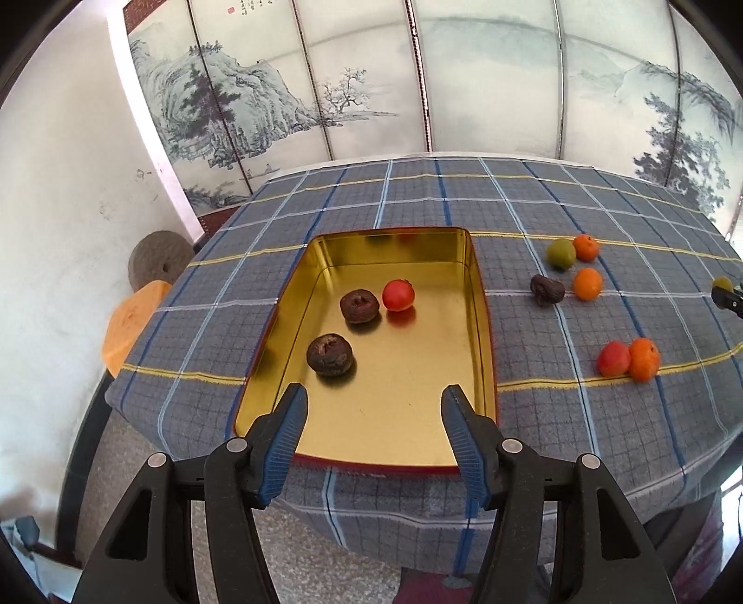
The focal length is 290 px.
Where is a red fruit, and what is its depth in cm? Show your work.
Pixel: (399, 294)
Edges: (382, 301), (413, 290)
Size in the image = √((413 - 382)² + (301 - 290)²) = 33 px
Real size ≈ 3.2 cm
Depth = focal length · real size / size in the image = 290 · 3.2 / 33 = 28.1 cm
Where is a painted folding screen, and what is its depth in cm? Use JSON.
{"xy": [419, 80], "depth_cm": 69.9}
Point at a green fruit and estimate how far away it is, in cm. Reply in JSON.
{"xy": [562, 253], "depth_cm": 26.8}
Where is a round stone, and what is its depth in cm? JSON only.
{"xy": [154, 264], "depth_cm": 121.8}
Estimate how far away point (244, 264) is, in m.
0.400
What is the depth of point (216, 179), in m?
1.279
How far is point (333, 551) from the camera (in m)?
0.584
